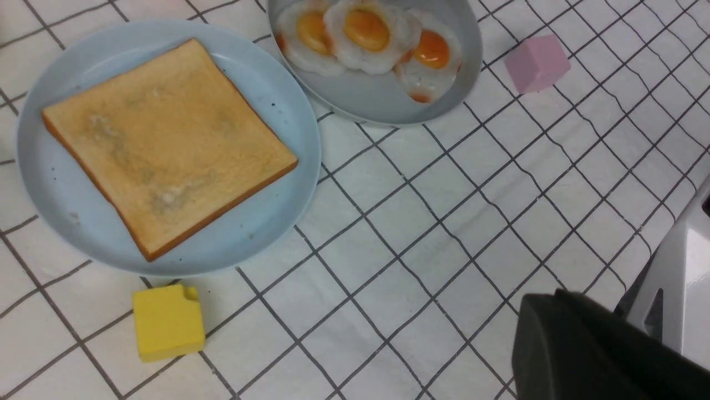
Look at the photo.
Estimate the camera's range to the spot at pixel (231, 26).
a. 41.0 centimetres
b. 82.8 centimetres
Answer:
a
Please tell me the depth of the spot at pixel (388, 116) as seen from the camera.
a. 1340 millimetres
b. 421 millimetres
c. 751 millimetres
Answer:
b
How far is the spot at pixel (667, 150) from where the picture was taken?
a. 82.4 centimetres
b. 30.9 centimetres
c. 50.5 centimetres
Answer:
c
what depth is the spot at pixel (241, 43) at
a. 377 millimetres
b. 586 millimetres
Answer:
a
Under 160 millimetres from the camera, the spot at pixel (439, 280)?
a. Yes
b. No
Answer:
b
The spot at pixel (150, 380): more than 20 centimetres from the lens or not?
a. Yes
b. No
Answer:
a
